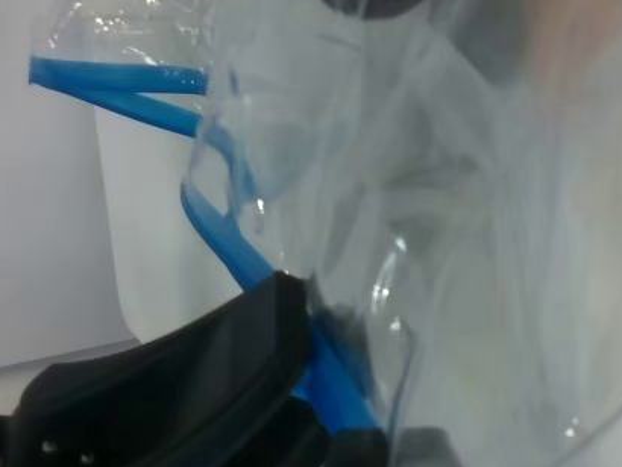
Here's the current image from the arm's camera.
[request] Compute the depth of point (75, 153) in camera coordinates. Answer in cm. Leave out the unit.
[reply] 93.5
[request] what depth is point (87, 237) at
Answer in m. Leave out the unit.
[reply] 0.988
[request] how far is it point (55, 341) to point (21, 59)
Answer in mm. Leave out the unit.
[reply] 326
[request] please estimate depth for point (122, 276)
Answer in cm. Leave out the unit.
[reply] 95.7
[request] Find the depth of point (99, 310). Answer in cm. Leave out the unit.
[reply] 104.1
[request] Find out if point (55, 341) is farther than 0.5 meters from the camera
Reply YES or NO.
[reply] YES
